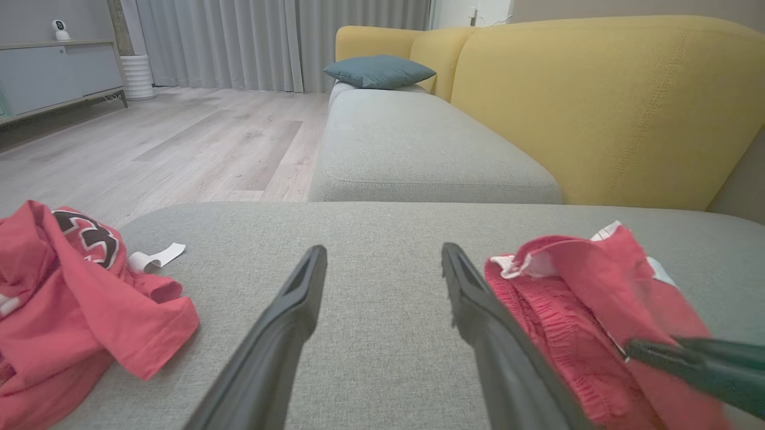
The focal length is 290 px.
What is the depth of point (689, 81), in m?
0.477
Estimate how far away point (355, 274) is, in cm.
28.0
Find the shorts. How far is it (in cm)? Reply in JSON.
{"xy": [556, 298], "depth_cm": 19.3}
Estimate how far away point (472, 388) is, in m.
0.195
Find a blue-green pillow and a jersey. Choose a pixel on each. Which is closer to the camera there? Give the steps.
Blue-green pillow: at (379, 68), depth ≈ 156.5 cm
Jersey: at (77, 298), depth ≈ 18.3 cm
Depths: 18.3 < 156.5
Closer: jersey
